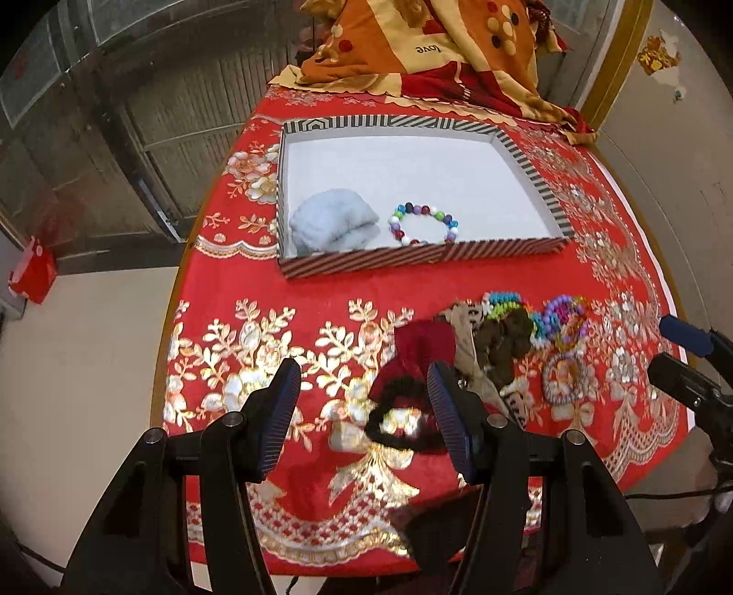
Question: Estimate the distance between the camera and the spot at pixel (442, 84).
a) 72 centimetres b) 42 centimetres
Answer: b

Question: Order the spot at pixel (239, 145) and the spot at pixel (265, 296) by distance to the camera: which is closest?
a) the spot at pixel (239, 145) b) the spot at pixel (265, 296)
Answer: b

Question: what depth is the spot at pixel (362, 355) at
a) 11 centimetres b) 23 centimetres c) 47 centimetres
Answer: b

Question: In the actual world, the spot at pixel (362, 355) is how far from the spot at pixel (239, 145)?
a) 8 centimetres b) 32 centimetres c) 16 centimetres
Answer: b

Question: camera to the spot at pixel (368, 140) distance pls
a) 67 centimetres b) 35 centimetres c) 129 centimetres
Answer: b

